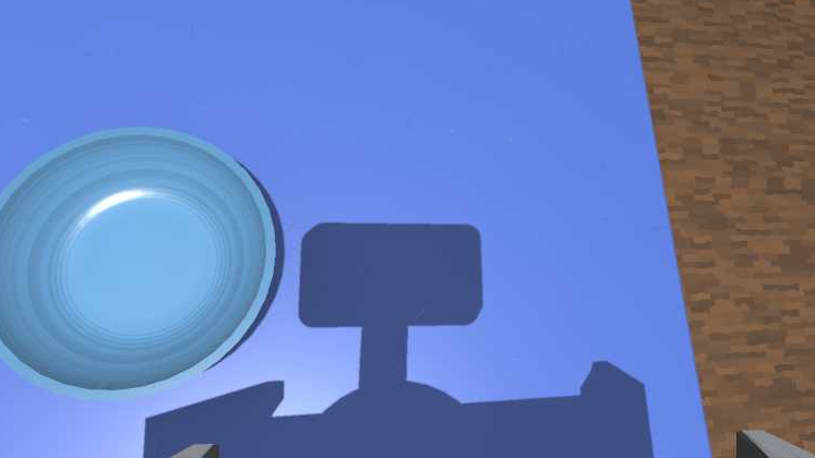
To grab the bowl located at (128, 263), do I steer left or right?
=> Left
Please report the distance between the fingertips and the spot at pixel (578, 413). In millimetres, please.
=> Approx. 116 mm
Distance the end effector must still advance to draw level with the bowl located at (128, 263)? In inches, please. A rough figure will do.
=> Approx. 3 in
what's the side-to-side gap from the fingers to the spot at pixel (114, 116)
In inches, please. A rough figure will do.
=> 5 in left
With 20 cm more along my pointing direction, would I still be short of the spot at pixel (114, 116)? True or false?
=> False
